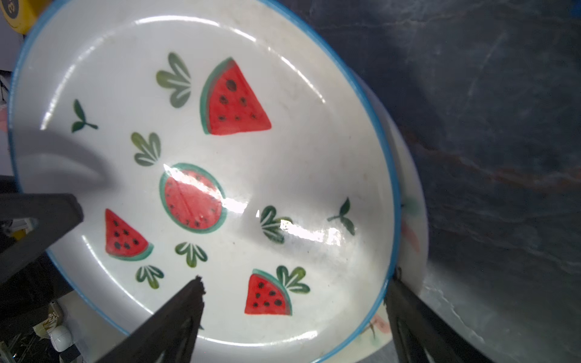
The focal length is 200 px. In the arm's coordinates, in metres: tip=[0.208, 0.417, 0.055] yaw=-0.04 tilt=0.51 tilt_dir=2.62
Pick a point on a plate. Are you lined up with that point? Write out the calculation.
Plate: pixel (188, 112)
Going straight down, the gripper lands at: (306, 267)
Offset right in the image: about -0.056 m
Offset up in the image: about 0.075 m
Image right, in the arm's axes = (cos(yaw), sin(yaw)) = (cos(-0.04), sin(-0.04)) = (0.999, -0.040)
Image up, in the arm's axes = (-sin(yaw), cos(yaw)) = (0.040, 0.999)
Move = offset right * image right + offset up * image up = -0.056 * (0.999, -0.040) + 0.075 * (0.040, 0.999) = (-0.053, 0.077) m
Goal = tip + move = (0.208, 0.417) + (-0.053, 0.077) = (0.155, 0.494) m
Length of the move = sqrt((-0.053)^2 + 0.077^2) = 0.093 m
Lined up (within 0.02 m)? 0.093 >= 0.02, so no
